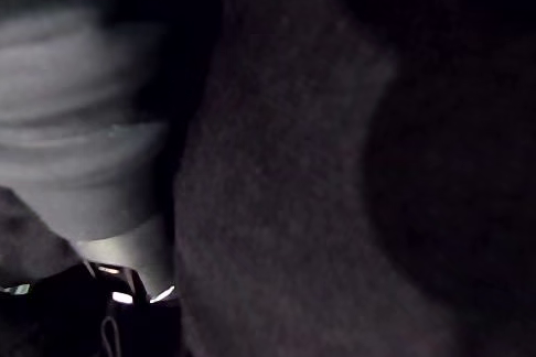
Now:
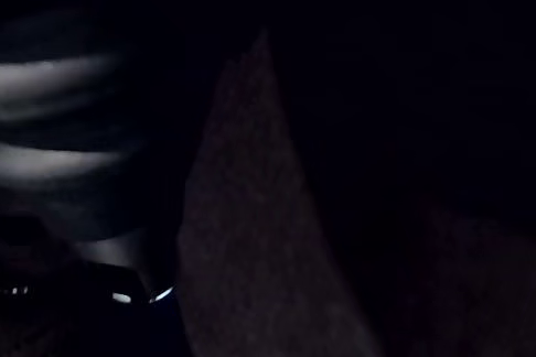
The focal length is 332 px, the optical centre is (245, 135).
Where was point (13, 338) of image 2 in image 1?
on the gripper
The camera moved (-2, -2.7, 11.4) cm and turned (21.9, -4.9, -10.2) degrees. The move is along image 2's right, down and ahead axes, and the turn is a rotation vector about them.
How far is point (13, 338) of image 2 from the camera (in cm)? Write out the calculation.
In image 1: it moves with the camera, so can't triangulate
Estimated depth ≈ 6.3 cm
